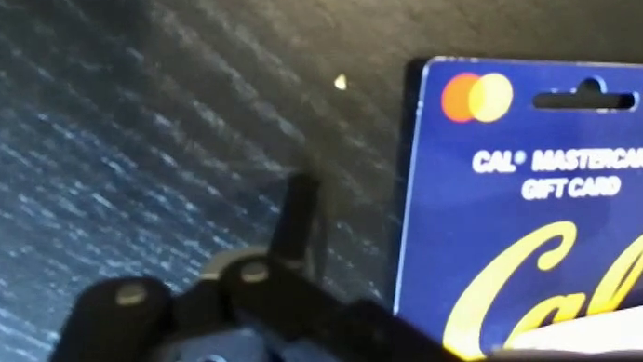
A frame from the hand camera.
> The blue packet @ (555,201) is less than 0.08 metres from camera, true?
No.
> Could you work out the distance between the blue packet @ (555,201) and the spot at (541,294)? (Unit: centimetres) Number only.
2.8
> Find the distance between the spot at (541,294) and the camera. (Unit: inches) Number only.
7.3
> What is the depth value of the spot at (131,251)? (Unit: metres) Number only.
0.153
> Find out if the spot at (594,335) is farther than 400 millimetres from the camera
No.
